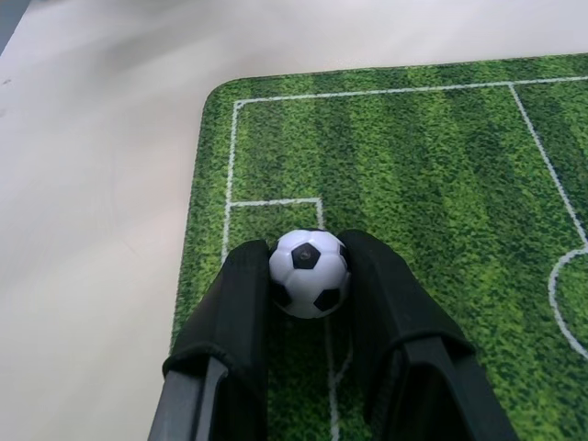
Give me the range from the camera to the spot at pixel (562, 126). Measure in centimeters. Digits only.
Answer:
12.9
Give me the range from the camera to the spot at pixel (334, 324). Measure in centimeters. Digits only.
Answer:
9.7
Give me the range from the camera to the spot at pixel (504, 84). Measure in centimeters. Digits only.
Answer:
14.3
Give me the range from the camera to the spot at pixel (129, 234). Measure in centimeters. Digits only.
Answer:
11.9
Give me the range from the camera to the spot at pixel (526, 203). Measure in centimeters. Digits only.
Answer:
11.5
